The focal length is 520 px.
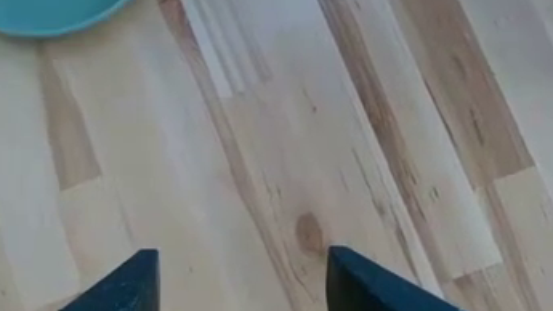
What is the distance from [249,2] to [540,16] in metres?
0.20

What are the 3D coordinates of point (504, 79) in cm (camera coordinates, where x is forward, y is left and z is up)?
(37.5, -14.9, 5.0)

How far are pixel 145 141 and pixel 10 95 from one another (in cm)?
10.5

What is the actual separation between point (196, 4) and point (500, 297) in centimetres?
28.2

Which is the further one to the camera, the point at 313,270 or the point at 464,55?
the point at 464,55

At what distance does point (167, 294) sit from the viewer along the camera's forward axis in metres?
0.34

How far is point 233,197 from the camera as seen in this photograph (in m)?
0.35

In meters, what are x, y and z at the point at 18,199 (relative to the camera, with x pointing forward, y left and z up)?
(0.341, 0.180, -0.030)

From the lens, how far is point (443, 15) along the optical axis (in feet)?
1.24

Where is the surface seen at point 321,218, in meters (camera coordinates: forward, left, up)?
(0.353, -0.028, -0.042)

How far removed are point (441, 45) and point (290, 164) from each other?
0.427ft

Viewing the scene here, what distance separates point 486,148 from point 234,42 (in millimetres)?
182

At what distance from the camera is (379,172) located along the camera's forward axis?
1.182 feet

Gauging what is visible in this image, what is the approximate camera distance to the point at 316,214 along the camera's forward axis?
0.35 meters

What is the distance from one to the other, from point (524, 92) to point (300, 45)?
0.15 metres

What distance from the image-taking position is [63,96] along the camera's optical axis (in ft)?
1.16

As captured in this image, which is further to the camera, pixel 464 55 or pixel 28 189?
pixel 464 55

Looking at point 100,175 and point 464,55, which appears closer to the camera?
point 100,175

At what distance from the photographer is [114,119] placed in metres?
0.35

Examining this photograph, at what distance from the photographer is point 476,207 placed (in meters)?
0.36

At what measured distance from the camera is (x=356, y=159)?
36.1 cm
